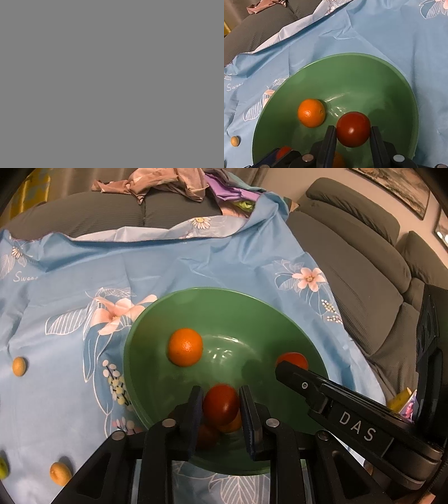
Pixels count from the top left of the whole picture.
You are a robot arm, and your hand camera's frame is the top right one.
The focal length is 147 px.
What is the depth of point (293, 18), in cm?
48.0
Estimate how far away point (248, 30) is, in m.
0.432
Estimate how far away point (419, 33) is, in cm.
28.7
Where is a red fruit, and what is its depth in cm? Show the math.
Position in the image: (353, 132)
Opposite edges: (352, 111), (355, 147)
Apparent span = √((355 − 352)² + (147 − 111)²) = 36 px
Actual span ≈ 2.9 cm
Distance = focal length × actual span / apparent span = 147 × 2.9 / 36 = 11.8 cm
